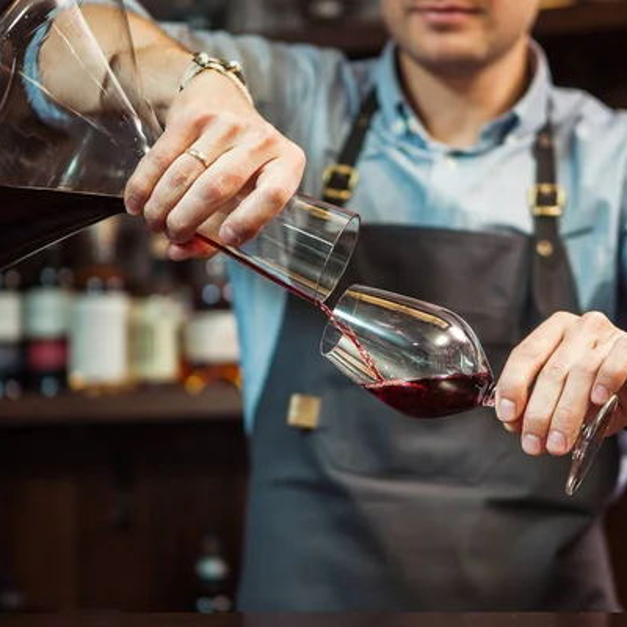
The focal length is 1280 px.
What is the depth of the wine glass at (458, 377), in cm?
92.6
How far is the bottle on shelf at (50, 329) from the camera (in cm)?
217.0
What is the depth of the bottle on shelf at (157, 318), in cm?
209.8
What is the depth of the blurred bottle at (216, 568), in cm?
219.3
